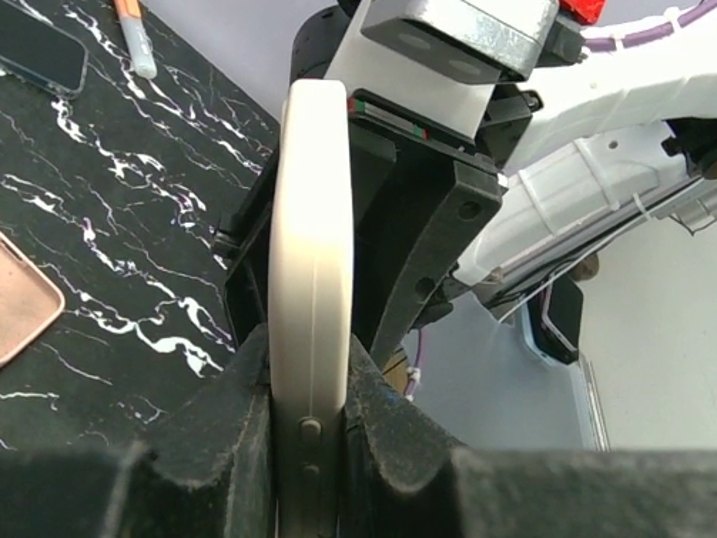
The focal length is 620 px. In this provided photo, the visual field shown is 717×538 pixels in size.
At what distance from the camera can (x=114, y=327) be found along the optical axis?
1.429 feet

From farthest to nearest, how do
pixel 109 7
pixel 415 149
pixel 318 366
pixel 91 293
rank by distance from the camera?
pixel 109 7
pixel 91 293
pixel 415 149
pixel 318 366

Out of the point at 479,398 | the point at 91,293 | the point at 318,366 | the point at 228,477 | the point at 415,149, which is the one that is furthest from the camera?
the point at 479,398

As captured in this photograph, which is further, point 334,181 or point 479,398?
point 479,398

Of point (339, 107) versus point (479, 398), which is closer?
point (339, 107)

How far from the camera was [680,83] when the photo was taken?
37.3 cm

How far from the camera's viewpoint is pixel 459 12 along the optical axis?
0.541ft

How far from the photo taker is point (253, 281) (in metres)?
0.24

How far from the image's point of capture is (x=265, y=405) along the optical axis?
0.307ft

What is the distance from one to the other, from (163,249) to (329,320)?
450 millimetres

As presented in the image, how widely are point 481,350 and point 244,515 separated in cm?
77.6

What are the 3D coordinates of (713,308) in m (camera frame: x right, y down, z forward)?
(1.169, 0.132, 2.106)

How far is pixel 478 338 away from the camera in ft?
2.72

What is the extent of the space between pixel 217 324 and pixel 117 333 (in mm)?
94

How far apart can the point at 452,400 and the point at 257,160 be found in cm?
34.8

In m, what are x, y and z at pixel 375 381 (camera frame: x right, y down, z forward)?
(0.003, 0.019, 0.104)

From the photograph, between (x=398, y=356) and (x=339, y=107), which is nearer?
(x=339, y=107)

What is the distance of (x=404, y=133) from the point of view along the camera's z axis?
20.3 centimetres

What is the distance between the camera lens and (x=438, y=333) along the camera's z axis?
2.497 feet

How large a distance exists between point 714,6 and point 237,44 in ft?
1.68

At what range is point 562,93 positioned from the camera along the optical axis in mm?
346

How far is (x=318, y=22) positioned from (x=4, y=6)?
367 mm

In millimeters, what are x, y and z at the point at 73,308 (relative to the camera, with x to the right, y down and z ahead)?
(-200, 28, 419)
